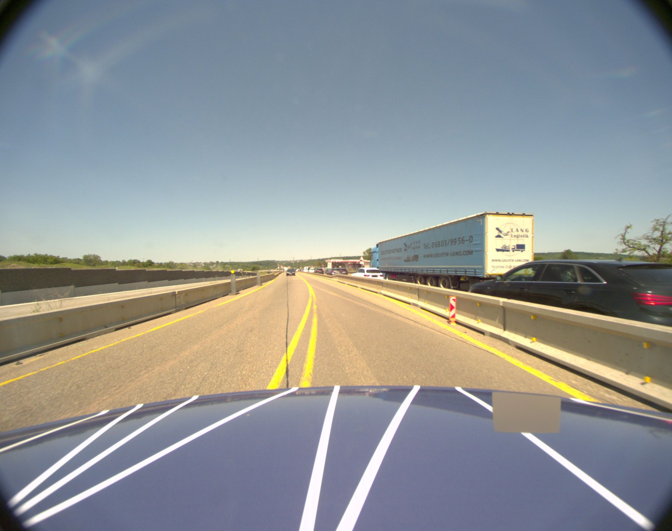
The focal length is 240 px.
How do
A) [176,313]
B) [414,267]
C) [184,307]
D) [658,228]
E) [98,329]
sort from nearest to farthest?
[98,329] < [176,313] < [184,307] < [414,267] < [658,228]

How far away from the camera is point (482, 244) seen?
10.8m

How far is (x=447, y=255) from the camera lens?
13.3 metres

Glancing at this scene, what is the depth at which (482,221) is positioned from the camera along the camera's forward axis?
10793 mm

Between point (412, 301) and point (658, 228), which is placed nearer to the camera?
point (412, 301)

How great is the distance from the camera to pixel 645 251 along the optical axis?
34.0 meters

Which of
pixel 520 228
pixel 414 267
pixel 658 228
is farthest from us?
pixel 658 228

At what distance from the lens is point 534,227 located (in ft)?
34.5

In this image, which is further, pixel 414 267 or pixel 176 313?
pixel 414 267

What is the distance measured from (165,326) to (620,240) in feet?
184

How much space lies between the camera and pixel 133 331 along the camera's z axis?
22.3 feet

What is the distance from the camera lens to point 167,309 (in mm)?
8451

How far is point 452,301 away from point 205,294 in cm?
1075

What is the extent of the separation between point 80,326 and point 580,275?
34.8 ft

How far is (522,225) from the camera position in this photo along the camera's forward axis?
10413mm

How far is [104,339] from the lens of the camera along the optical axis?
5.98 metres

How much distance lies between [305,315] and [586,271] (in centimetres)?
686

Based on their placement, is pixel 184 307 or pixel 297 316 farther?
pixel 184 307

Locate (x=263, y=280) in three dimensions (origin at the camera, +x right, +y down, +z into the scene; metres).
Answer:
(-7.89, 1.30, 25.31)

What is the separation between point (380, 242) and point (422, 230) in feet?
25.5

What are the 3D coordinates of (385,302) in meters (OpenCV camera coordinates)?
(2.11, 1.50, 10.33)

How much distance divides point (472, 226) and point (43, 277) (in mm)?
54691

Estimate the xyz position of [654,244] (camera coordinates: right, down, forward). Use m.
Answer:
(45.12, -3.38, 33.59)
